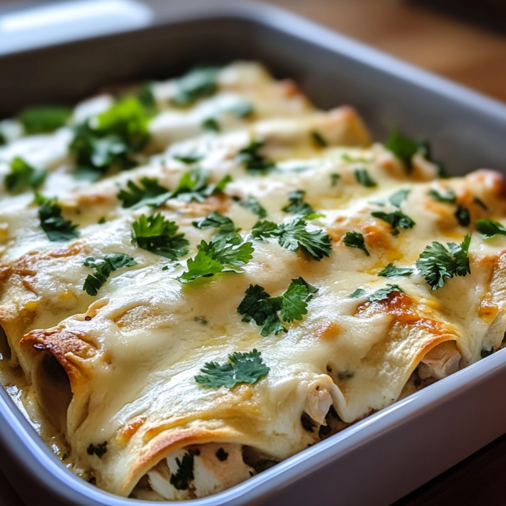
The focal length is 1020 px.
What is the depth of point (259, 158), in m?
0.529
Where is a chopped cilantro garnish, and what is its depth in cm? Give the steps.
Pixel: (111, 138)
Opposite edges: (76, 168), (145, 110)
Apparent span = sqrt((145 - 76)^2 + (168 - 110)^2) = 90 px
Real span: about 5.0 cm
Distance = focal length * real span / apparent span = 1020 * 5.0 / 90 = 56.7 cm
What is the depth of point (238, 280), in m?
0.430
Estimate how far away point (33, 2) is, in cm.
69.8
